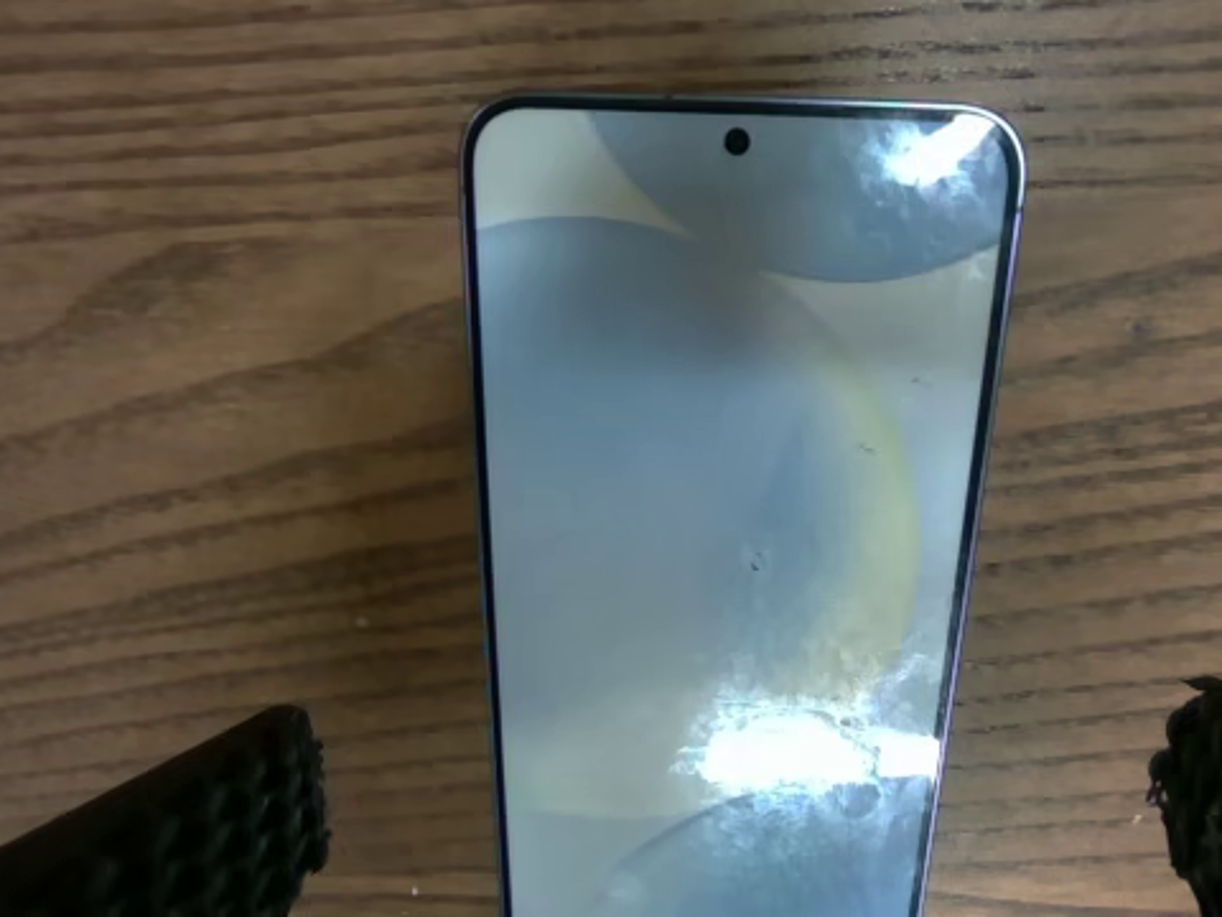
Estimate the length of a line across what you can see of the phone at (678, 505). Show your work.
Actual span ~ 7.5 cm
Endpoints: (479, 505), (978, 505)
Span in the image = 978 - 479 = 499 px
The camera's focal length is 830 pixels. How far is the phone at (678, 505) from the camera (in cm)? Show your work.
Distance = focal length * actual span / span in the image = 830 * 7.5 / 499 = 12.5 cm
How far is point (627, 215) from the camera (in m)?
0.113
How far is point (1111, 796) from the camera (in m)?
0.146
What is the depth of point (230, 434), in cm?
13.4
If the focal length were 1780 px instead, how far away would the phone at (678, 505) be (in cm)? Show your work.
Distance = focal length * actual span / span in the image = 1780 * 7.5 / 499 = 26.8 cm
